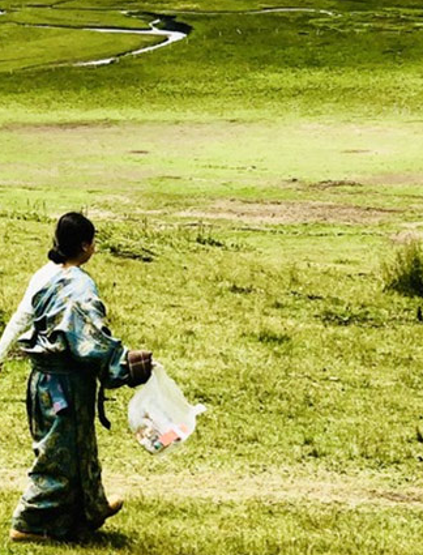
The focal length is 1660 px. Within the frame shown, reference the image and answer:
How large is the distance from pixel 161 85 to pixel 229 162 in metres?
12.3

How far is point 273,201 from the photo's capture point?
41636 mm

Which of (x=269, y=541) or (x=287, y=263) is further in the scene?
(x=287, y=263)

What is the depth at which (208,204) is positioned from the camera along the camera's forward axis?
4113cm

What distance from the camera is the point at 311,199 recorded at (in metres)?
42.0

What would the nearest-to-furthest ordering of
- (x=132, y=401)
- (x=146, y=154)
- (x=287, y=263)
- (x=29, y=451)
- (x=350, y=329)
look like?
(x=132, y=401) < (x=29, y=451) < (x=350, y=329) < (x=287, y=263) < (x=146, y=154)

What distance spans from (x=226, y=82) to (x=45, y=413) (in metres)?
44.6

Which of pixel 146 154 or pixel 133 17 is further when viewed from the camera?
pixel 133 17

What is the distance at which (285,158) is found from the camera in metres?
46.9

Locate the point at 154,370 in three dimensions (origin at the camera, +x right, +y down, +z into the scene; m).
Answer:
(-0.50, 0.81, 14.70)

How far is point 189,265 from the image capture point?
32336mm

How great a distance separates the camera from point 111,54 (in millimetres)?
64222

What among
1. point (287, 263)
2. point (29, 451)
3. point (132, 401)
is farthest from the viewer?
point (287, 263)

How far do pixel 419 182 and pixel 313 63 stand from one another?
63.4 ft

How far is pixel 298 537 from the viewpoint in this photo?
17115mm

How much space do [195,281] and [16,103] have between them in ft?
84.1

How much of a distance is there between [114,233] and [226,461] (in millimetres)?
14459

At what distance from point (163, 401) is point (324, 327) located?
549 inches

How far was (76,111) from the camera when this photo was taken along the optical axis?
5383 centimetres

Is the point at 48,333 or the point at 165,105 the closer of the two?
the point at 48,333

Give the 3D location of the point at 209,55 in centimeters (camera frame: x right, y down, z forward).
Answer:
(-6, -852, 6342)

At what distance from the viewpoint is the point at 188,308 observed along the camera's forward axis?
2878 cm

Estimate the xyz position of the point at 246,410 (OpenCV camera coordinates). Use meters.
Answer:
(0.47, 1.81, 23.10)
